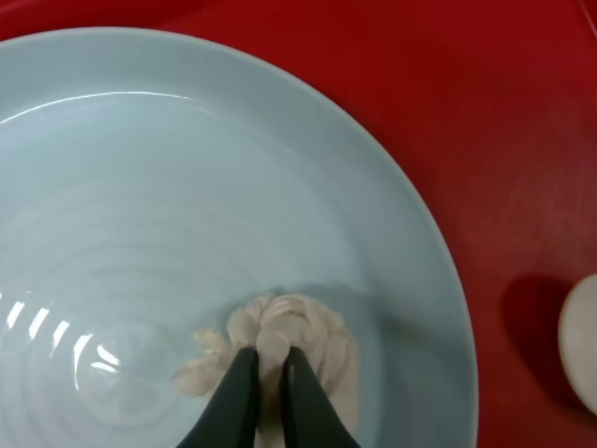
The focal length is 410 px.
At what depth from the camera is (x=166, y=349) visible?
116mm

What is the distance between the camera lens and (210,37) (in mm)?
125

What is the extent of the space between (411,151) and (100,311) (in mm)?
107

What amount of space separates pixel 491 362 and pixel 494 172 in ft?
0.198

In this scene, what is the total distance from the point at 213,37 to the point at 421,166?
0.077m

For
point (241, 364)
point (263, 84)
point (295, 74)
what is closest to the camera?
point (241, 364)

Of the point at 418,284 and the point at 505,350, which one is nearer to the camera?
the point at 418,284

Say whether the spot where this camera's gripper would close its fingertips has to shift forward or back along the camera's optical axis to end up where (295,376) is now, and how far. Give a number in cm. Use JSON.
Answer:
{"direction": "back", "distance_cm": 1.9}

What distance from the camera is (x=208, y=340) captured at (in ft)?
0.380

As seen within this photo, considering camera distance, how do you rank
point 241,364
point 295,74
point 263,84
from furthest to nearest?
point 295,74 > point 263,84 > point 241,364

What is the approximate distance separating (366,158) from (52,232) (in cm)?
9.2

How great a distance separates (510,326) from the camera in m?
0.130

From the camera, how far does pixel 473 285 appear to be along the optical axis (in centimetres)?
13.0

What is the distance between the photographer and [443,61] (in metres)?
0.134

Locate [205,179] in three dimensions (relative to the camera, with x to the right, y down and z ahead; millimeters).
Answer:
(-27, -13, 117)

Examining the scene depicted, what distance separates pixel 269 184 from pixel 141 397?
72 mm

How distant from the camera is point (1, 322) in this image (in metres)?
0.111

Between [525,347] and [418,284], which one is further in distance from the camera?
[525,347]

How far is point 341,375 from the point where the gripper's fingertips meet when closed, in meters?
0.027

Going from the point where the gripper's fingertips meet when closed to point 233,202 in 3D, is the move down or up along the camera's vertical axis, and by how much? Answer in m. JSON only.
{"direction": "up", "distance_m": 0.040}

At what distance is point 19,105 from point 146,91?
3.6cm

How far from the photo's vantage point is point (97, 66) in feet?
0.349

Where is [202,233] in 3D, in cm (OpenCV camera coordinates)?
(-2.9, 0.3, 11.8)

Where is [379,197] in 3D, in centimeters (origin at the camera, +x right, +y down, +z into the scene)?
(2.1, -0.7, 10.8)

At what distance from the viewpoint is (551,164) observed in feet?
0.446

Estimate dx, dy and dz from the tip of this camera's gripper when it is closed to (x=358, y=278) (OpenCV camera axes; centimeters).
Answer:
(2.4, -1.9, 2.0)
